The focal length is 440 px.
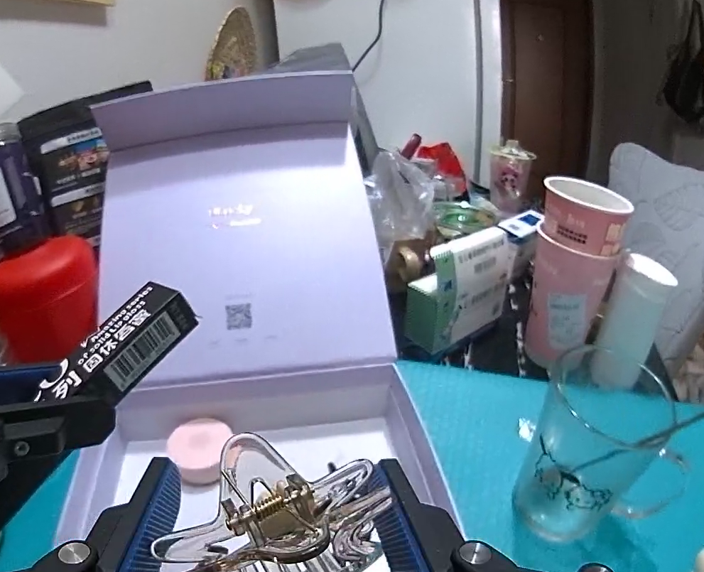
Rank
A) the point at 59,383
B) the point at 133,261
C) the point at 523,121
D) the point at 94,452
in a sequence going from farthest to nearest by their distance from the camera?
the point at 523,121 → the point at 133,261 → the point at 94,452 → the point at 59,383

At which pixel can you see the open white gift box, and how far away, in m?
(419,435), 0.263 m

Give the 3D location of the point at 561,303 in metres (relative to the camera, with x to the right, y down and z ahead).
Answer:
(0.193, 0.009, 0.370)

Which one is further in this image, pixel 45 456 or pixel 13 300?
pixel 13 300

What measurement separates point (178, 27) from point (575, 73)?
11.651 ft

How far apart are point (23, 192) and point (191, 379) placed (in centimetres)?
21.9

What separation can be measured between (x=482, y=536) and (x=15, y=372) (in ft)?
0.915

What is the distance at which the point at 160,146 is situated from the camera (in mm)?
354

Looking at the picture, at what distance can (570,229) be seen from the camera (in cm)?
33.8

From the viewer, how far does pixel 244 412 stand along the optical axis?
1.008 ft

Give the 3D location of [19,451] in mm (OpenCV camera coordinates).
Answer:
(-96, 46, 93)

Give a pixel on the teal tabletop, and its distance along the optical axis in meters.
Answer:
(482, 405), 0.348 meters

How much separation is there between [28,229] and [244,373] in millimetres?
222

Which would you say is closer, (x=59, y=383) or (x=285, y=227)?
(x=59, y=383)

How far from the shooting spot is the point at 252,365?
0.298 meters

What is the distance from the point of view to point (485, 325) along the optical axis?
0.454 metres

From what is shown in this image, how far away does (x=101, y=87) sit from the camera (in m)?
0.532

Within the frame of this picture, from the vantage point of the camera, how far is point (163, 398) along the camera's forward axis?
0.288 m

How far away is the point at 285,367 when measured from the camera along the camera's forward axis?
0.301 meters

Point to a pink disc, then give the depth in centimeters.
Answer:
(199, 442), 28.1 centimeters
